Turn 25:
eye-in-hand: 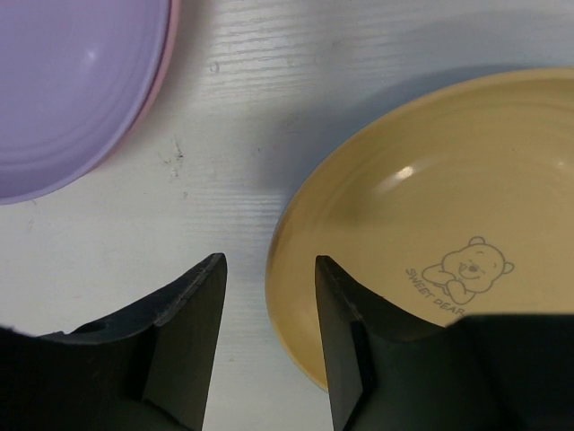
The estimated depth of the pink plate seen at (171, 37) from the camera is 129 mm.
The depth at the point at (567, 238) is 161 mm.
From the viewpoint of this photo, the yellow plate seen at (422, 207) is 165 mm away.
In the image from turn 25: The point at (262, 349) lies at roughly 231 mm from the camera.
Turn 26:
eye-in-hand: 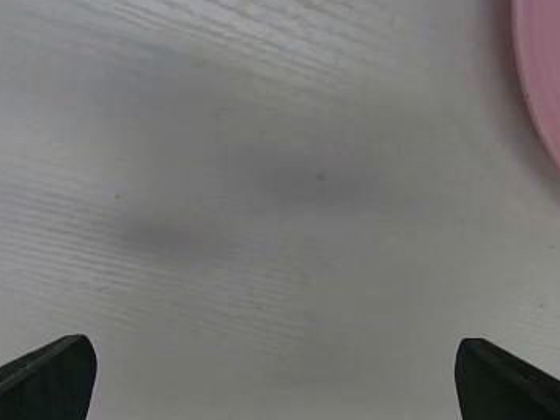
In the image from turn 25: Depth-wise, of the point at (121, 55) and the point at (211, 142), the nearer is the point at (121, 55).
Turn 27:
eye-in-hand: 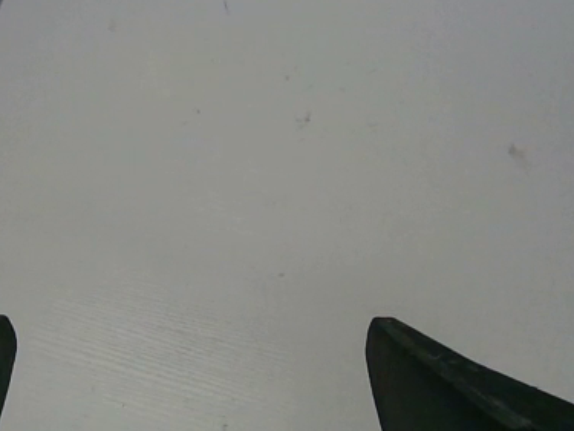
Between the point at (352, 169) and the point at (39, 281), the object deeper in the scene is the point at (352, 169).
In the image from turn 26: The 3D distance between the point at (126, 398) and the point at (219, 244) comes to 75 mm.
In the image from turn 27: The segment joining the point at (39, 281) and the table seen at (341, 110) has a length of 289 mm.
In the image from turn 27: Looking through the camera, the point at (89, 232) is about 446 mm away.
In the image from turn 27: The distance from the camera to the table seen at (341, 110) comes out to 533 mm.
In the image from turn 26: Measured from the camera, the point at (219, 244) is 232 mm away.
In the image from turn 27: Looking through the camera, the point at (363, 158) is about 520 mm away.
